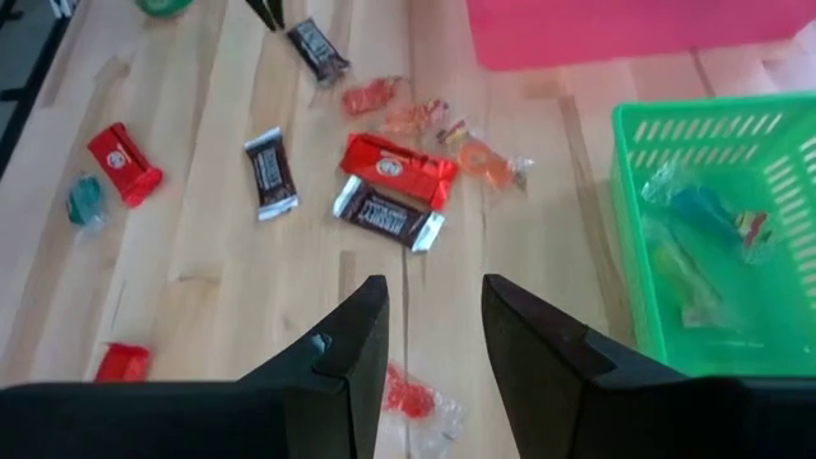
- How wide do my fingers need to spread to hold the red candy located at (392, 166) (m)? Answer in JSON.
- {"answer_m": 0.029}
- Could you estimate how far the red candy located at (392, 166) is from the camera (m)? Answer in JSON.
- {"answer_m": 0.293}
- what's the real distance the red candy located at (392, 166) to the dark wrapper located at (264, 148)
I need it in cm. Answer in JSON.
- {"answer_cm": 11.1}
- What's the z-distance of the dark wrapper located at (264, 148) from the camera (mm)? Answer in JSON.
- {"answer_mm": 330}
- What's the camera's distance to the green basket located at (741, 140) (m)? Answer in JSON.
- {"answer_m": 0.244}
